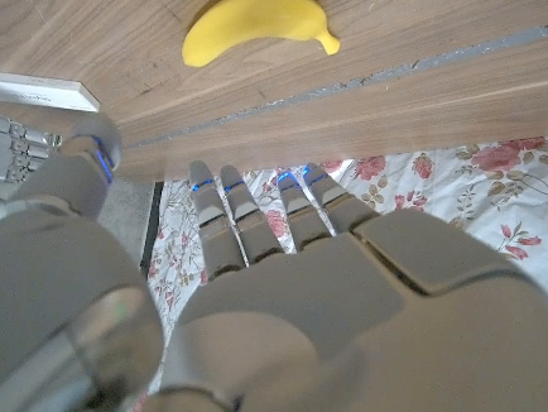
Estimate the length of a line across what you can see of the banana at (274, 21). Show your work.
True size: about 12.9 cm
Opposite edges: (189, 30), (326, 17)
Apparent size = sqrt((326 - 189)^2 + (30 - 17)^2) = 138 px
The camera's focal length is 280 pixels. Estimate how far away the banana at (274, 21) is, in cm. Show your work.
Depth = focal length * true size / apparent size = 280 * 12.9 / 138 = 26.2 cm
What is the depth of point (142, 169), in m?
0.85
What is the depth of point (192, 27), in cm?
29.5
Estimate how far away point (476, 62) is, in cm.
30.6
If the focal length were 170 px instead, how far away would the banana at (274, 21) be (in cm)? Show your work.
Depth = focal length * true size / apparent size = 170 * 12.9 / 138 = 15.9 cm
